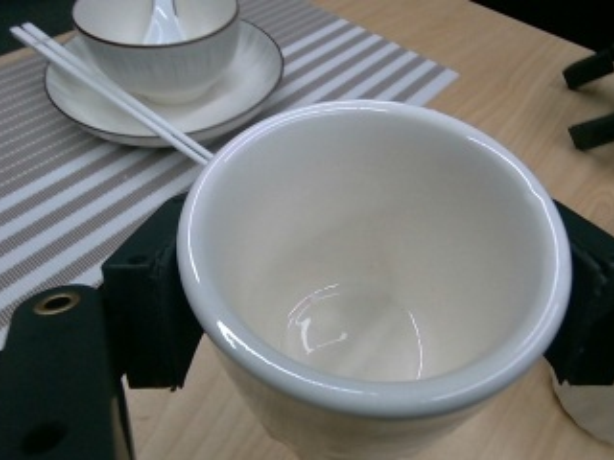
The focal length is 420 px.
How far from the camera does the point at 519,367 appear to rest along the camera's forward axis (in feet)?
0.203

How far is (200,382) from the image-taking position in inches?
8.64

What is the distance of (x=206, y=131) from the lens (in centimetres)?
29.3

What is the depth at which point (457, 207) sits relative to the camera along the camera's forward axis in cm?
9.9

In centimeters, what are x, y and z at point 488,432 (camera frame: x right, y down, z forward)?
(9.3, 10.3, 20.6)

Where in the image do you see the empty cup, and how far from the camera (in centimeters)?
(377, 267), 13.2 centimeters

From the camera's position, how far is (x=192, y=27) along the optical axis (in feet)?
1.121

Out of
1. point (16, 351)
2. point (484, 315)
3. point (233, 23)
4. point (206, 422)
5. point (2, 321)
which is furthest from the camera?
point (233, 23)

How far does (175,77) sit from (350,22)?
247mm

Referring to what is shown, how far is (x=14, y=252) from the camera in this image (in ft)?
0.869

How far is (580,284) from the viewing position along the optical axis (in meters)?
0.075

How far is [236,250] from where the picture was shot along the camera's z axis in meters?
0.096

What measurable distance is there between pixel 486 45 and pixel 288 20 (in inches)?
8.51

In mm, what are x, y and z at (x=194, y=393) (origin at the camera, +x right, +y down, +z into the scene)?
(-57, 84, 216)

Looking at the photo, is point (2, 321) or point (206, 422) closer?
point (206, 422)

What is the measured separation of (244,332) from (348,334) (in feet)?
0.236

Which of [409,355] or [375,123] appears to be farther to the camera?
[409,355]

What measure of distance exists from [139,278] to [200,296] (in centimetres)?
1.2
